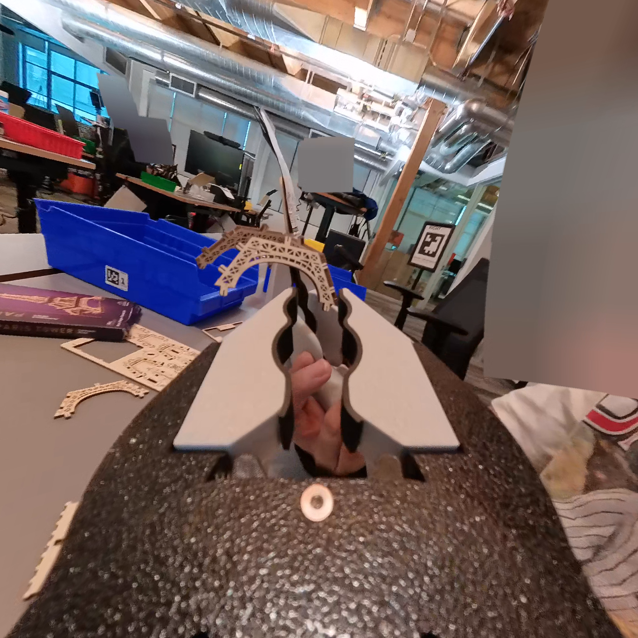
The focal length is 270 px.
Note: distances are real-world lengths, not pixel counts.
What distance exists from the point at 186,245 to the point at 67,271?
20.9cm

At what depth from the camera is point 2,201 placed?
106.32 inches

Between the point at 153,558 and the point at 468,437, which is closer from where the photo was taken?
the point at 153,558

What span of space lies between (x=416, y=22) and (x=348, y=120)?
2035mm

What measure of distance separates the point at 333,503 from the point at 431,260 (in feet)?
6.073

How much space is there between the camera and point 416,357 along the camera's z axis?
0.090m

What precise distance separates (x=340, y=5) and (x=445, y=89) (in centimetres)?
143.2

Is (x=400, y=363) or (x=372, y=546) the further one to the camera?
(x=400, y=363)

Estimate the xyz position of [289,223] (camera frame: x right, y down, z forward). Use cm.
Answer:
(-11.8, -39.1, 109.0)

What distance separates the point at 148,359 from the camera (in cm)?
31.6

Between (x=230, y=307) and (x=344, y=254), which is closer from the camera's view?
(x=230, y=307)

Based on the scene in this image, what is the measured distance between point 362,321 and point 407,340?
1.9cm

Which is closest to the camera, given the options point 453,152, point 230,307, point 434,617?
point 434,617

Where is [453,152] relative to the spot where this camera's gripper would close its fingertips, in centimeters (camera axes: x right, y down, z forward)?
(190.2, -234.9, 363.6)

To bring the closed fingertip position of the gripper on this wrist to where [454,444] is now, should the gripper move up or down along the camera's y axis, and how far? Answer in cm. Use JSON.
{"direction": "down", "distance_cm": 4.4}

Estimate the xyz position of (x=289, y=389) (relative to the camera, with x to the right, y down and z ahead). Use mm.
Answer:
(-8, 20, 78)

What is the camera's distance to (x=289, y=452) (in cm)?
26.6

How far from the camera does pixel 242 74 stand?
4381mm

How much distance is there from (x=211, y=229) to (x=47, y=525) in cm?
426.5

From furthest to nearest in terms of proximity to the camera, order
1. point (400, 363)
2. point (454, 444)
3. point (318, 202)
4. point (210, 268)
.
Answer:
1. point (318, 202)
2. point (210, 268)
3. point (400, 363)
4. point (454, 444)

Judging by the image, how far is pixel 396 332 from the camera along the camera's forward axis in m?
0.101

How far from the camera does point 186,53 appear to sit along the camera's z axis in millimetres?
4409

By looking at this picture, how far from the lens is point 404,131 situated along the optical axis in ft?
13.474

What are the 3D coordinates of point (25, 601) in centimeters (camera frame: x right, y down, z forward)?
(-14.5, 13.9, 13.2)

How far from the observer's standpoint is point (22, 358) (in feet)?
0.852

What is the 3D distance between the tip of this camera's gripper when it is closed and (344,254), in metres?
0.845

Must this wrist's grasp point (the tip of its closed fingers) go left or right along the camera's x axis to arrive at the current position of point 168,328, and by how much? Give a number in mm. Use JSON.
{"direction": "left", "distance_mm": 222}
